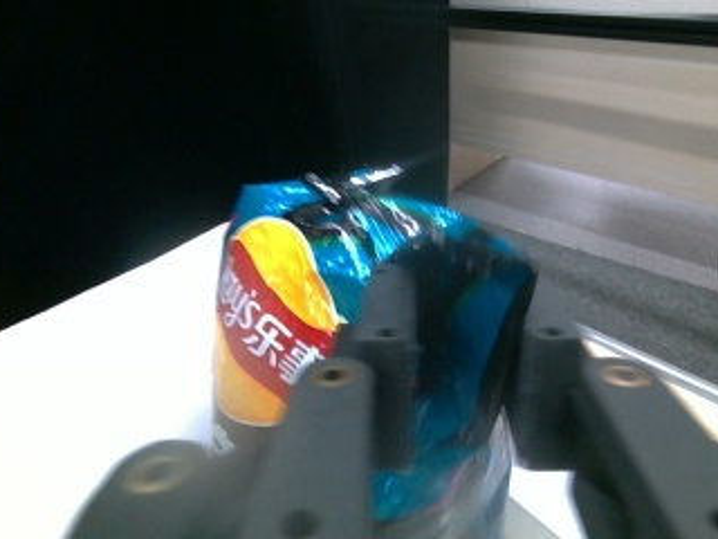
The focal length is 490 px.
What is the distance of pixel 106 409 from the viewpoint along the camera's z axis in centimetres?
34.8

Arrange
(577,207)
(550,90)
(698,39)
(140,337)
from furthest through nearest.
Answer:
1. (577,207)
2. (550,90)
3. (698,39)
4. (140,337)

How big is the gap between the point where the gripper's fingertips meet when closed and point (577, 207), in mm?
1750

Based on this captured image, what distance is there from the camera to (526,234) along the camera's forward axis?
1.603 m

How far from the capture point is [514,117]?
4.721ft

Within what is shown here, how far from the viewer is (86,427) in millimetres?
338

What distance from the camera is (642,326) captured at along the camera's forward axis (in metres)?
1.186

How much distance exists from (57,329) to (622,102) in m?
1.283

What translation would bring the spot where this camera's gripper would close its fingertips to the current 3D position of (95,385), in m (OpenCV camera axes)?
(-0.209, 0.078, 0.261)

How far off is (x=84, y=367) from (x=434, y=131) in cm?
104.0

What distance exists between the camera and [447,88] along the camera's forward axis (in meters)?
1.184

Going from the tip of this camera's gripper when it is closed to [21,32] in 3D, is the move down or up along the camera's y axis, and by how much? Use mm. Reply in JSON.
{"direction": "up", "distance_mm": 470}

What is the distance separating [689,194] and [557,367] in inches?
53.95

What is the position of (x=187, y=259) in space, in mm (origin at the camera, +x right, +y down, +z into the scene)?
(-165, -10, 493)

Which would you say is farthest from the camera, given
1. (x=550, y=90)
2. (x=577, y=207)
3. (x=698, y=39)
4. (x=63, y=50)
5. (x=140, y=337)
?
(x=577, y=207)

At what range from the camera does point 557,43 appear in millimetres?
1233

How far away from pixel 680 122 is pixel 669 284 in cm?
44.4

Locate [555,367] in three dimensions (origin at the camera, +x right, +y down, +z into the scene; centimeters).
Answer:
(3.4, 1.7, 8.1)

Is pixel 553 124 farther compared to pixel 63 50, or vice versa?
pixel 553 124

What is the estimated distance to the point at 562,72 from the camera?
1263mm

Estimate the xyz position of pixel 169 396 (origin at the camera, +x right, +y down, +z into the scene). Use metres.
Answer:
(-0.128, 0.087, 0.346)

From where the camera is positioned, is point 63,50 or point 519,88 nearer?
point 63,50

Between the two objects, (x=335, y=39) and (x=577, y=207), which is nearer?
(x=335, y=39)

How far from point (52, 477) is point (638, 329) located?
4.118 ft

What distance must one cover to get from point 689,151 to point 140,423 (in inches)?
50.93

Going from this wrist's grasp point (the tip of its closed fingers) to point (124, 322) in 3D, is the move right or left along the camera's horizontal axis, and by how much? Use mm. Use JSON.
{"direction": "left", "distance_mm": 215}

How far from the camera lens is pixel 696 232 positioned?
1.421 meters
